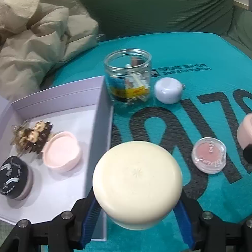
- Camera-wise, the pale blue round case at pixel (168, 90) or the brown hair clip at pixel (32, 137), which is closer?
(A) the pale blue round case
(B) the brown hair clip
- B
- Do you know how wide the pale blue round case at pixel (168, 90) is?
(A) 27mm
(B) 49mm
- B
- Which sits closer to the camera, the pink dish at pixel (63, 151) or the teal mat at pixel (231, 65), in this frame?
(A) the teal mat
(B) the pink dish
- B
- In this image, which is closer: the black jar at pixel (14, 177) or the cream round jar at pixel (137, 184)?
(A) the black jar
(B) the cream round jar
- B
- Could you work out the distance between the pale blue round case at pixel (168, 90) and the teal mat at pixel (231, 65)?
(A) 154mm
(B) 949mm
(C) 517mm
(D) 282mm
- D
